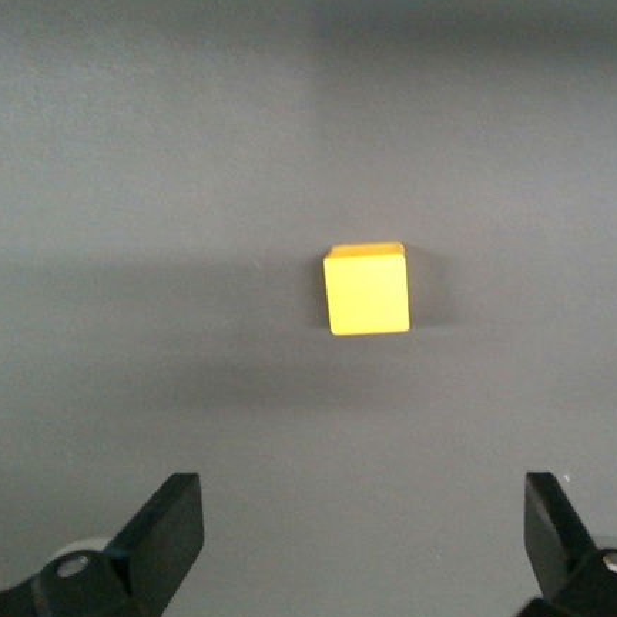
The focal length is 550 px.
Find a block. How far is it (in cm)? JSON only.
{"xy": [364, 274], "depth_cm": 34.8}
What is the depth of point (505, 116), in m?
0.370
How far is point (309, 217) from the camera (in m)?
0.387
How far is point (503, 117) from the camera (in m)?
0.370
